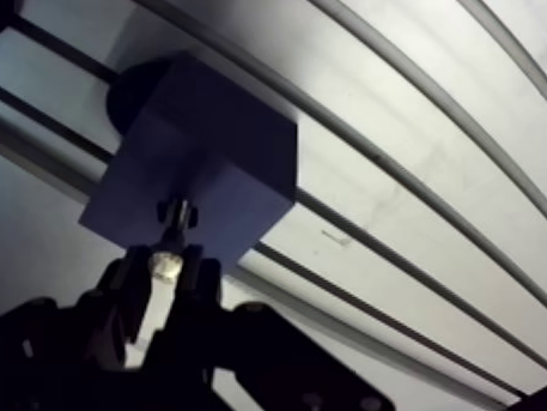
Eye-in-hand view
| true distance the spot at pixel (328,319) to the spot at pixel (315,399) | 25.7cm |
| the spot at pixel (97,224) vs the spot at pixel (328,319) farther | the spot at pixel (328,319) |
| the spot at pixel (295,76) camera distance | 22.9cm |
